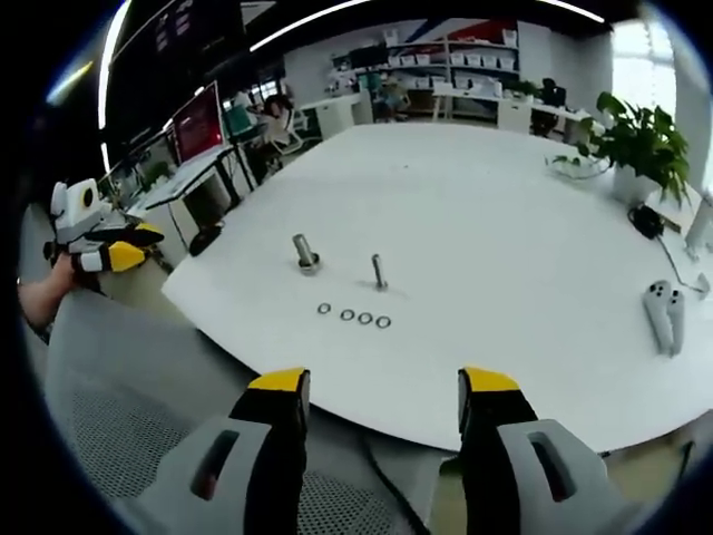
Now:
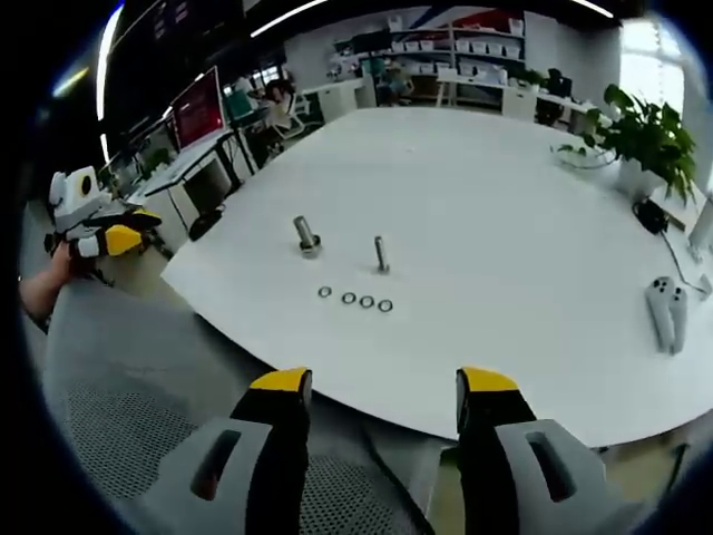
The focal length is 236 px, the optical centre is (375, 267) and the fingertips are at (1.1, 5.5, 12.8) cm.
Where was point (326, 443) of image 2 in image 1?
[326, 454]
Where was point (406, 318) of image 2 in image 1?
[403, 333]
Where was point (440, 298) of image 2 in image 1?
[437, 313]
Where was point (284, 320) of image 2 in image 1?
[284, 336]
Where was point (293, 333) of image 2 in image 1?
[293, 349]
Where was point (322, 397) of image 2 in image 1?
[323, 411]
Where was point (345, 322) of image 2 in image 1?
[345, 338]
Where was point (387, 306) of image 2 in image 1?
[385, 322]
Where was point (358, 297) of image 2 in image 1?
[356, 313]
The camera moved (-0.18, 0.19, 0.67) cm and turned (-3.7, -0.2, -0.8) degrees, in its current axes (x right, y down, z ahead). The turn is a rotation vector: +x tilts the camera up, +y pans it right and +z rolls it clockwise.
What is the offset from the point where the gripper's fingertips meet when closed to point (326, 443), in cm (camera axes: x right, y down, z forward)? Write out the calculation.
In image 1: (326, 454)
Lens distortion: too large to triangulate
Estimated depth: about 19.2 cm
Right of the camera: about -5.0 cm
Down from the camera: about 18.4 cm
Offset = (right, down, depth) - fingertips = (-5.0, 18.4, 19.2) - (1.1, 5.5, 12.8) = (-6.1, 12.9, 6.4) cm
Between the fingers? no
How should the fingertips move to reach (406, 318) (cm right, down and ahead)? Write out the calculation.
In image 1: (403, 333)
Lens distortion: small
Corrected for the turn = (403, 333) rotated by (3.7, 0.2, 0.8) degrees = (403, 317)
Shift in x = 403 - 406 = -3 px, too small to triangulate
Estimated depth: about 27.3 cm
Right of the camera = (x - centre x) * depth / focal length = (406 - 375) * 27.3 / 236 = 3.6 cm
Down from the camera = (y - centre y) * depth / focal length = (318 - 267) * 27.3 / 236 = 5.9 cm
Offset = (right, down, depth) - fingertips = (3.6, 5.9, 27.3) - (1.1, 5.5, 12.8) = (2.5, 0.4, 14.5) cm
Between the fingers? no
